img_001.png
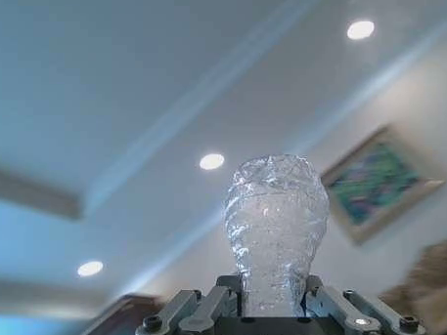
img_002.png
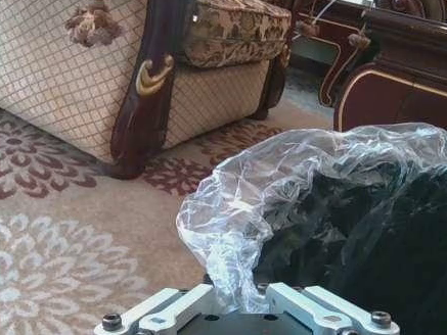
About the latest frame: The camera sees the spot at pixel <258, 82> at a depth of 1.52 metres.
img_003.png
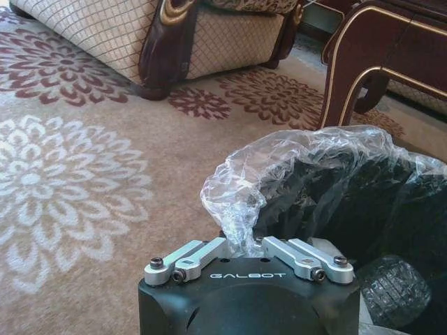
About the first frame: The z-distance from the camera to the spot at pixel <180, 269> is 3.14 metres.
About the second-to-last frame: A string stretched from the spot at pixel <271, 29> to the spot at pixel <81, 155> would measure 0.68 metres.
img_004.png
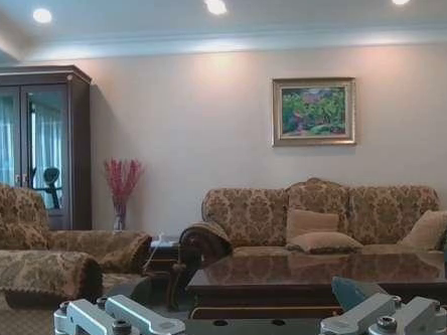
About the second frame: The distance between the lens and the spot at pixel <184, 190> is 1.04 metres.
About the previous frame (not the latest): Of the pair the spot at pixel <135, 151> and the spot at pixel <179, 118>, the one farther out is the spot at pixel <179, 118>.
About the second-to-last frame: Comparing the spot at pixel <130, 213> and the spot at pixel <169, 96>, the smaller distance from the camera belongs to the spot at pixel <130, 213>.
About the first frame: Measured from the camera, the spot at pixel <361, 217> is 2.44 metres away.
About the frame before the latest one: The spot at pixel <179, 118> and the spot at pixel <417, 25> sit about 0.60 metres from each other.
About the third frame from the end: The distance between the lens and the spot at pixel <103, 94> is 0.91 metres.
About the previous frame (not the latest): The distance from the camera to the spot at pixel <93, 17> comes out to 0.78 metres.
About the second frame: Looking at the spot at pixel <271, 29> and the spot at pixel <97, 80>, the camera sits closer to the spot at pixel <97, 80>.
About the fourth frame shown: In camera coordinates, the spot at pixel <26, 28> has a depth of 3.85 metres.
